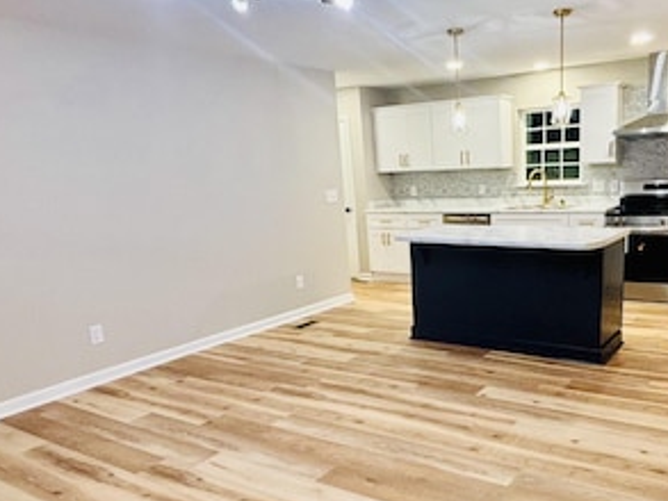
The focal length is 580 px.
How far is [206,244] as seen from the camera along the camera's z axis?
4907mm

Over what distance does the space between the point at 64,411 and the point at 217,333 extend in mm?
1434

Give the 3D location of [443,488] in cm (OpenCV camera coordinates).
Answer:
(48, 102, 236)

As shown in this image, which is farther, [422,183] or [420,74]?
[422,183]

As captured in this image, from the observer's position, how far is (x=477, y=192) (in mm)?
6937

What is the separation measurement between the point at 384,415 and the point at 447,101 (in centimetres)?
451

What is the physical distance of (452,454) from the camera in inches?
104

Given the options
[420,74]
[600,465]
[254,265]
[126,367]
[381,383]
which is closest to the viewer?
[600,465]

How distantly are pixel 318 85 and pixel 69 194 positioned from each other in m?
2.58

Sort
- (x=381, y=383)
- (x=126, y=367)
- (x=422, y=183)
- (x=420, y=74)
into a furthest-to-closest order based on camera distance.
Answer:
(x=422, y=183) > (x=420, y=74) > (x=126, y=367) > (x=381, y=383)

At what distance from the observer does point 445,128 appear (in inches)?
264

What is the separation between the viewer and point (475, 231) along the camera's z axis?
4.19m

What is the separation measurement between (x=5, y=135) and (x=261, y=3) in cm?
166

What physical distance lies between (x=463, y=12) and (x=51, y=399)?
3605 mm

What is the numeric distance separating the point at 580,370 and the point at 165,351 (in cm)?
304

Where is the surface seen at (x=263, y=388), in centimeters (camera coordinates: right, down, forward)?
(-42, 90, 381)

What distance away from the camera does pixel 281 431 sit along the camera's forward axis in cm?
312

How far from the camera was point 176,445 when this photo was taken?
309 centimetres

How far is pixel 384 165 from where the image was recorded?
7287 mm

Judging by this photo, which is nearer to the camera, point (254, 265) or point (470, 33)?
point (470, 33)

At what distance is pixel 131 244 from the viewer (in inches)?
174

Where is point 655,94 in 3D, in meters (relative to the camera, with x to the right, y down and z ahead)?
(3.08, -1.49, 5.17)

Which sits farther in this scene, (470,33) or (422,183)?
(422,183)
